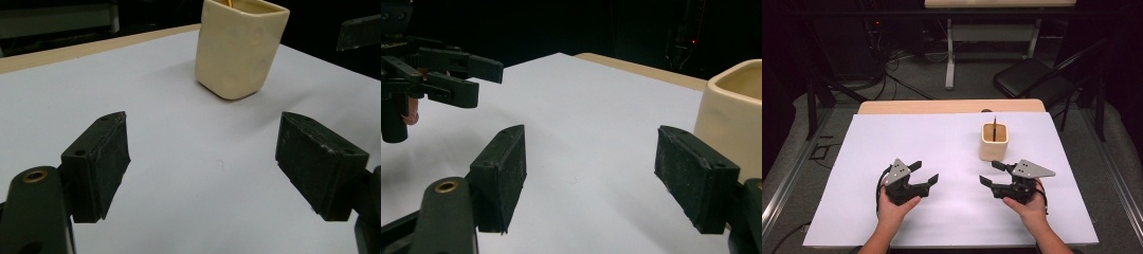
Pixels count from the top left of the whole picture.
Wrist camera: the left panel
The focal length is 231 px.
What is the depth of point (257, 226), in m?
0.18
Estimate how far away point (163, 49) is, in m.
0.42
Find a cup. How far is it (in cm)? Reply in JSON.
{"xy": [239, 48], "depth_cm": 25.6}
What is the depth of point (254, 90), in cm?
31.7
